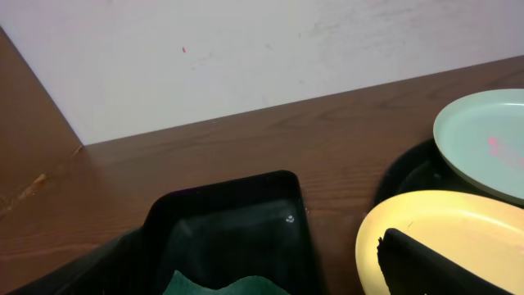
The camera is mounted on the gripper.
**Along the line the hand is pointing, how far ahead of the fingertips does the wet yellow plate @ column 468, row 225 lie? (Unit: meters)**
I'd say 0.12 meters.

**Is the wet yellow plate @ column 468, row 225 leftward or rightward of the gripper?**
Going by the photo, right.

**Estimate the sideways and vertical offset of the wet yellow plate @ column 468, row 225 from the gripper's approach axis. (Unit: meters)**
Shift 0.19 meters to the right and 0.10 meters down.

